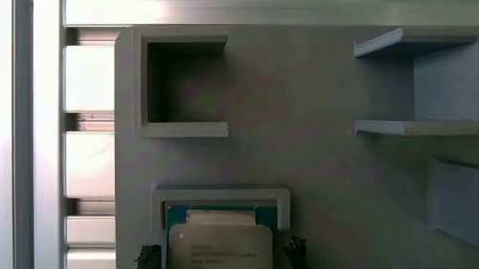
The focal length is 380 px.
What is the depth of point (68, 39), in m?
0.179
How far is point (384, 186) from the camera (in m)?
0.171
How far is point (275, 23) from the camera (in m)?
0.176
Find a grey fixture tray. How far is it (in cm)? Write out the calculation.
Pixel: (452, 67)
Endpoints: (424, 29), (424, 134)
Size in pixels = 134 - 29 = 105 px
Actual size ~ 3.8 cm
Depth = focal length * actual size / size in pixels = 380 * 3.8 / 105 = 13.8 cm
